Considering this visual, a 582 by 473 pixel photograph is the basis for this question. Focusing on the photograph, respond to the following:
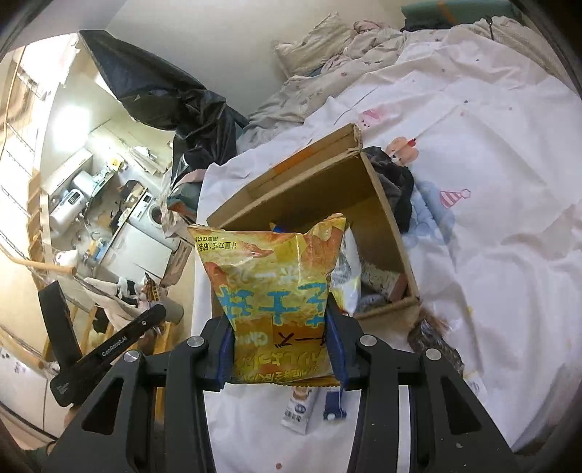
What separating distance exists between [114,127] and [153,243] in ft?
6.778

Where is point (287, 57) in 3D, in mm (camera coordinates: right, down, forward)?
(40, -1218, 1110)

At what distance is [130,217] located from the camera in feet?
7.837

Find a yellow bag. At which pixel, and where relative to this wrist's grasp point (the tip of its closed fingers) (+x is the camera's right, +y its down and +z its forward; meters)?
(273, 287), offset (-0.005, -0.017, -0.033)

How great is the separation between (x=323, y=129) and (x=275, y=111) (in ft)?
2.104

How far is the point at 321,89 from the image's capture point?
2.462 feet

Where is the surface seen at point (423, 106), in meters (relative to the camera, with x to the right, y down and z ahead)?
(0.323, -0.308, 0.364)

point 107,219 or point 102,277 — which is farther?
point 107,219

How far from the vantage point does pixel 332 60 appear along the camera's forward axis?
1078 mm

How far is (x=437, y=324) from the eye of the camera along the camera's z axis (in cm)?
19.4

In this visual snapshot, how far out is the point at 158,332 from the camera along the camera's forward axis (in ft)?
4.796

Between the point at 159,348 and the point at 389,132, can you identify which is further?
the point at 159,348

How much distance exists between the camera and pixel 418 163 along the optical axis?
12.92 inches

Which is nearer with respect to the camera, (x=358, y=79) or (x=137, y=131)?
(x=358, y=79)

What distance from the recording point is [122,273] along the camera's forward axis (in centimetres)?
204.3

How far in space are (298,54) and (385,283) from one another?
1.522 meters

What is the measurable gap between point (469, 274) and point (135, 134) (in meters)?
4.028

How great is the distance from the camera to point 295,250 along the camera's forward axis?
10.3 cm
